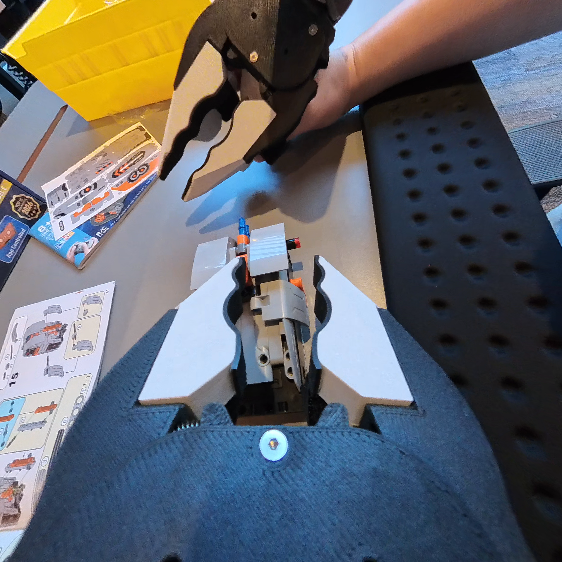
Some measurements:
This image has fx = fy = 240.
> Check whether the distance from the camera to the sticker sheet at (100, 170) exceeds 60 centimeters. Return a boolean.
False
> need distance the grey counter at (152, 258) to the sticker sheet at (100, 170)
About 19 centimeters.
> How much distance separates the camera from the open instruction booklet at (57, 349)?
About 22 centimeters.
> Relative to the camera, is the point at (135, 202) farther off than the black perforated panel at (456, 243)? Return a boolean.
True
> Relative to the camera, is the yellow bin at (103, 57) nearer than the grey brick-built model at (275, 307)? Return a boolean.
False
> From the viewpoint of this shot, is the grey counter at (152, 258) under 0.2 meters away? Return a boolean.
False
